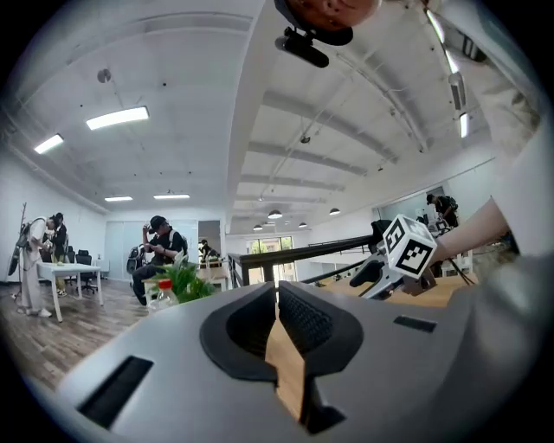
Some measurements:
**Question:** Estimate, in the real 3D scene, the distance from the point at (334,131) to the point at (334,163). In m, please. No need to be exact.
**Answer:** 1.5 metres

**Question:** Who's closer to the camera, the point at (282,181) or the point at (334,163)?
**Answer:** the point at (334,163)

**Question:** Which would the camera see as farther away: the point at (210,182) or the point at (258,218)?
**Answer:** the point at (258,218)

